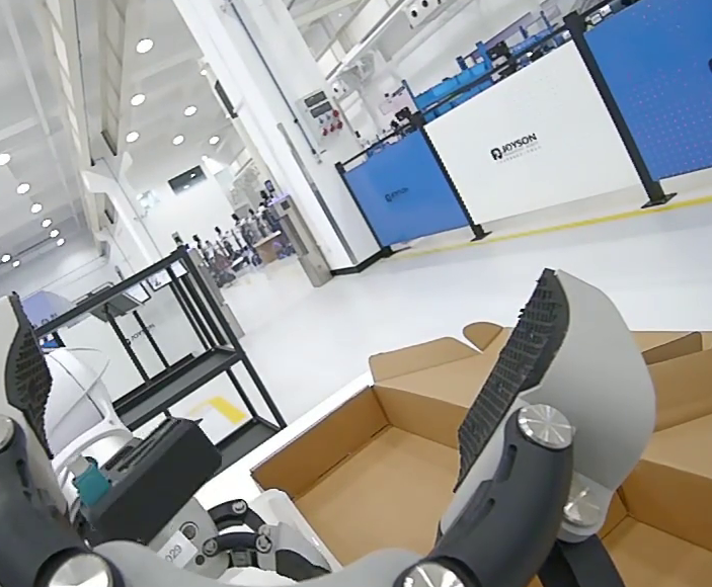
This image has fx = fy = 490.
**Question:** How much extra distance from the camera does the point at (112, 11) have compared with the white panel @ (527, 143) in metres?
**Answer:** Roughly 0.91 meters.

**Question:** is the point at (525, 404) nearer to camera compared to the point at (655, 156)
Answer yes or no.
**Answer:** yes

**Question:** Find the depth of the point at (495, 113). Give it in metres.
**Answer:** 2.98 meters, roughly.

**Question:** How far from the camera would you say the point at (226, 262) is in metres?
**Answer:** It's about 5.00 meters away.

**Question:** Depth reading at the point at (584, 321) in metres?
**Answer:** Maybe 0.09 meters.

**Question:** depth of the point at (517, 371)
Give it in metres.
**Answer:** 0.10 meters, roughly.

